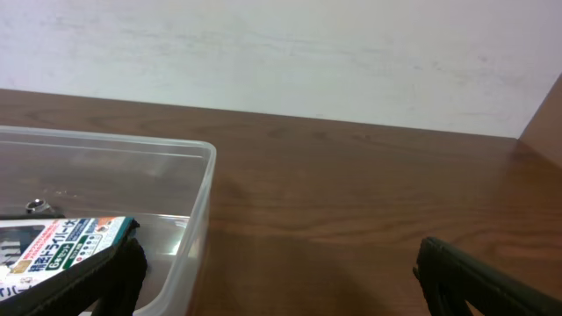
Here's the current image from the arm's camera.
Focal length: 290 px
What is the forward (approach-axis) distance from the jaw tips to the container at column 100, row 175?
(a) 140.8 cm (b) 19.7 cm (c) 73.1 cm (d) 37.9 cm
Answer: b
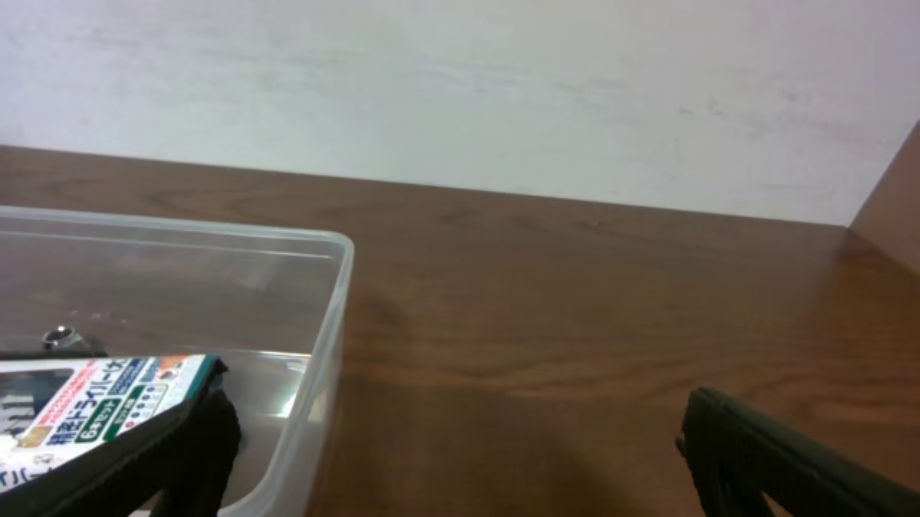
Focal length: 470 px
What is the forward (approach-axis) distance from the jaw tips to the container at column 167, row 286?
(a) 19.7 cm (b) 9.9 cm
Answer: a
